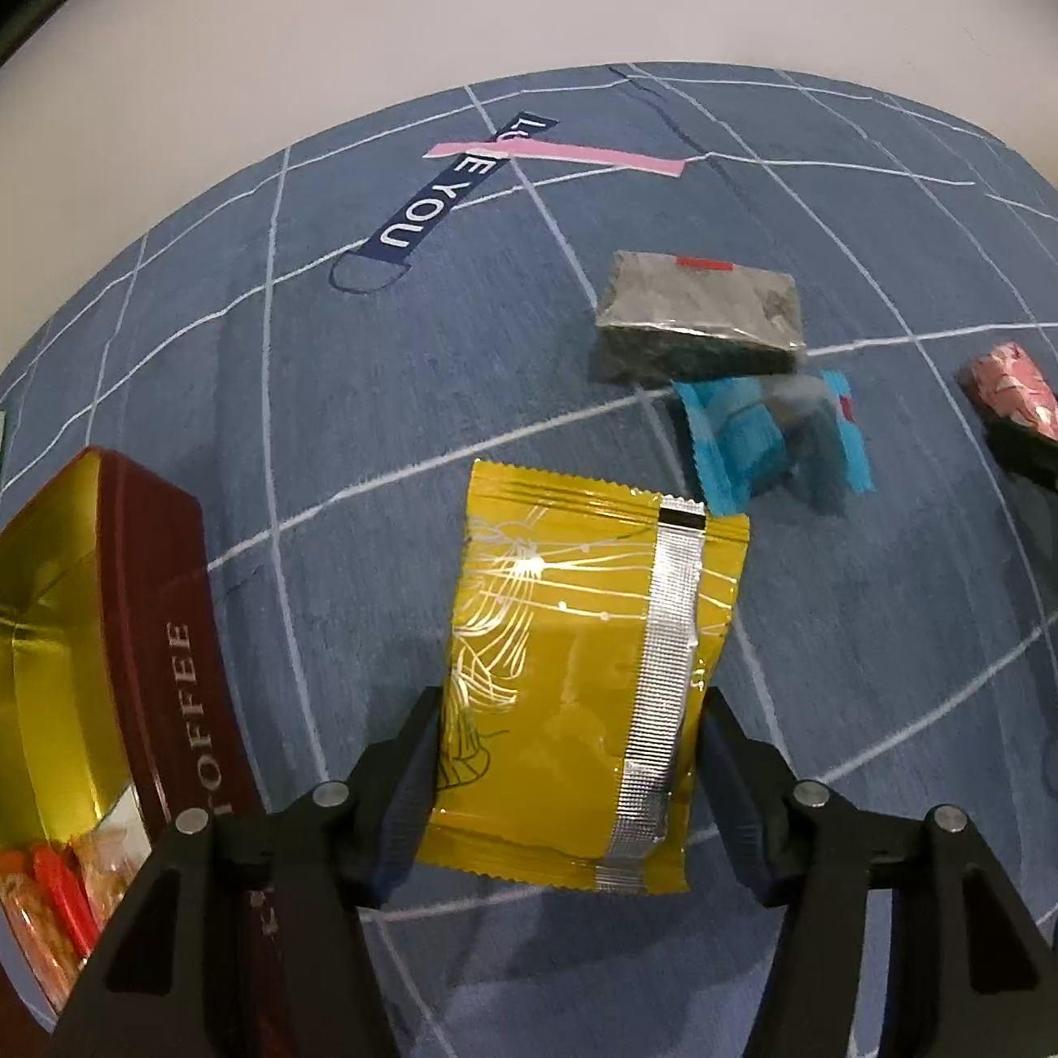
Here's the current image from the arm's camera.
The physical width of the yellow packet seen at (579, 684) comes out to six centimetres.
Judging by eye, the open toffee tin is twelve centimetres from the camera.
The distance from the camera to the grey block is twelve centimetres.
